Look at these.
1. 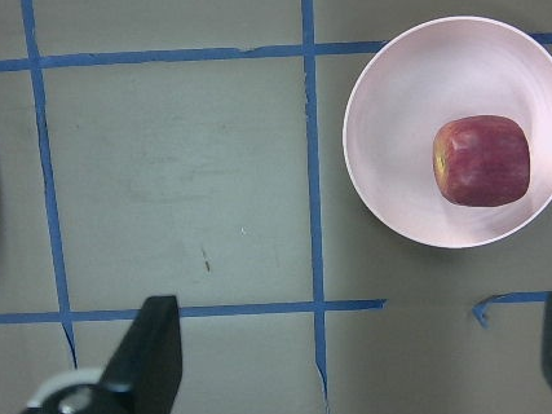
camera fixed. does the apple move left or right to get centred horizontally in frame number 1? left
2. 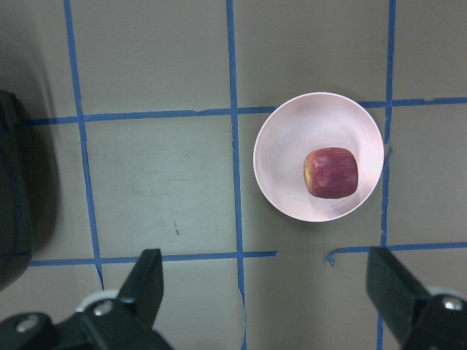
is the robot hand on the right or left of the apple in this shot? left
